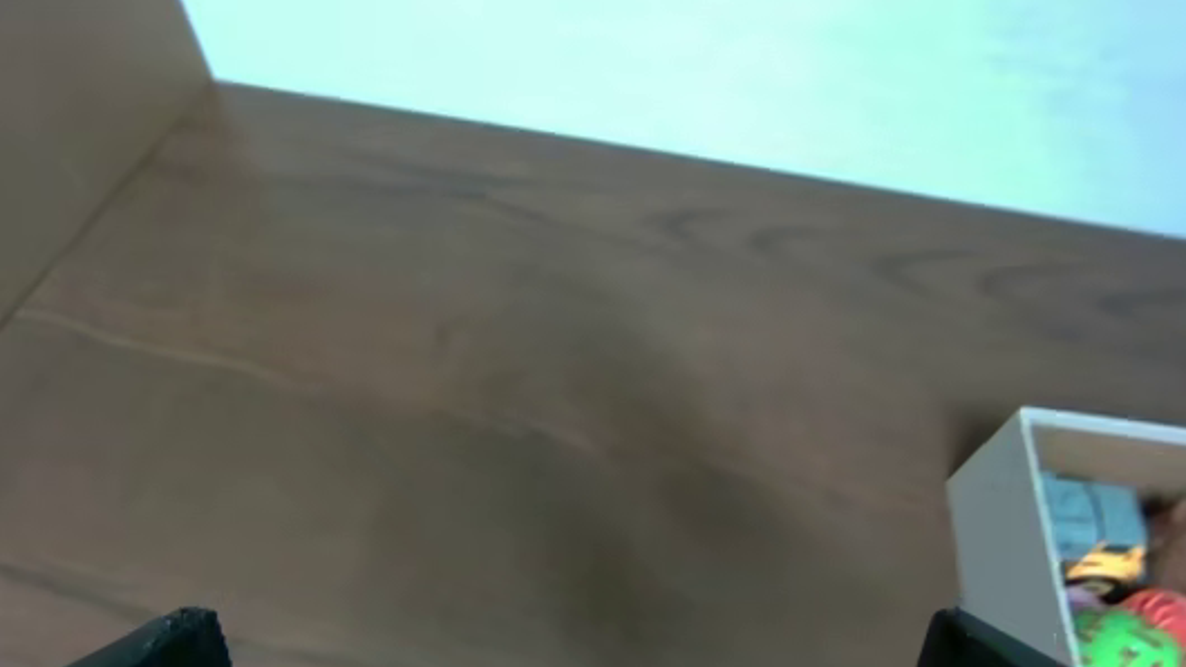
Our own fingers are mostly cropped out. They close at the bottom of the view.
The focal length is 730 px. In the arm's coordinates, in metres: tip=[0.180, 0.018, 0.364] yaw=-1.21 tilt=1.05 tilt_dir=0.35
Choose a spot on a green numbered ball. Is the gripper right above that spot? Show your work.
Green numbered ball: at (1128, 652)
Spot straight below the gripper: below the picture
Offset right in the picture ~ 0.295 m
Offset up in the picture ~ 0.069 m
Picture right, in the arm's axes = (cos(yaw), sin(yaw)) = (cos(-1.21), sin(-1.21)) = (0.353, -0.936)
Picture up, in the arm's axes = (-sin(yaw), cos(yaw)) = (0.936, 0.353)
Move = offset right * picture right + offset up * picture up = 0.295 * (0.353, -0.936) + 0.069 * (0.936, 0.353) = (0.169, -0.252) m
New position = tip + move = (0.180, 0.018) + (0.169, -0.252) = (0.349, -0.234) m
Distance to move = sqrt(0.169**2 + (-0.252)**2) = 0.303 m
Lined up (within 0.02 m)? 0.303 >= 0.02, so no
